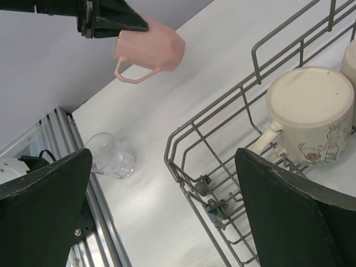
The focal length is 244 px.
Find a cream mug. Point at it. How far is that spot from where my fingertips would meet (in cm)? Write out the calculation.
Where the fingertips would meet: at (162, 153), depth ≈ 14.9 cm
Cream mug: at (309, 108), depth ≈ 30.2 cm
Ahead = object depth - fingertip depth = 30.2 - 14.9 = 15.3 cm
Right of the fingertips ≈ 17.9 cm
Down from the fingertips ≈ -3.4 cm
Distance = √(ahead² + right² + down²) = √(15.3² + 17.9² + (-3.4)²) = 23.8 cm
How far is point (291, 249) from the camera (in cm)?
8.4
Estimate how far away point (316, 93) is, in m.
0.309
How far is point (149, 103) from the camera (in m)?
0.607
